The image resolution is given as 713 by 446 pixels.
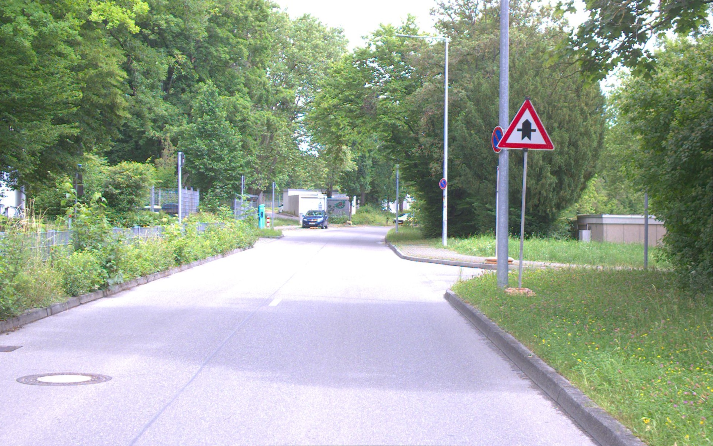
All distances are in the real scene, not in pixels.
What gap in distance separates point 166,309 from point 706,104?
9.06 meters

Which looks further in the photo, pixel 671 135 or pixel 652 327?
pixel 671 135

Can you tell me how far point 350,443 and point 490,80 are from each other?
153ft

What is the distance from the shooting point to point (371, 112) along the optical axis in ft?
206

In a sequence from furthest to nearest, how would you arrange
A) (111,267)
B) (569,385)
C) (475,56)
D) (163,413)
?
1. (475,56)
2. (111,267)
3. (569,385)
4. (163,413)

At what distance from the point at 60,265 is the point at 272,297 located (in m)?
4.27

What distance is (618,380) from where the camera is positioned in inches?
369

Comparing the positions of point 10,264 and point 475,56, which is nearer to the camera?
point 10,264

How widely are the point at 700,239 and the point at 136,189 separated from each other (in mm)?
44485

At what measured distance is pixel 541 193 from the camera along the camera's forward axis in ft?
172

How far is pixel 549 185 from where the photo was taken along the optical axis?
51281mm

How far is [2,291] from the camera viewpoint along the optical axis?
46.9 feet

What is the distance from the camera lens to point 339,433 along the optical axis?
334 inches

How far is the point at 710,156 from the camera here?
18.9 m

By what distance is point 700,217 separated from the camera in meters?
19.5

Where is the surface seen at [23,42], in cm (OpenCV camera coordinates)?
(-868, -458, 3336)

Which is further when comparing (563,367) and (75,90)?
(75,90)

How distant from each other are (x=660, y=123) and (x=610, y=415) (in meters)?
13.0

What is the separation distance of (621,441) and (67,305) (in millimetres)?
10749

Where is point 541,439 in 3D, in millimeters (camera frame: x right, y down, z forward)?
(1250, 1460, 8484)

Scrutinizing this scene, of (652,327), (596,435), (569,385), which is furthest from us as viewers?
(652,327)

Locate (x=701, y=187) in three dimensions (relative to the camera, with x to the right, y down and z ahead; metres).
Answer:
(5.47, -0.48, 20.04)

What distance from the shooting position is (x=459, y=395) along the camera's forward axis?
408 inches
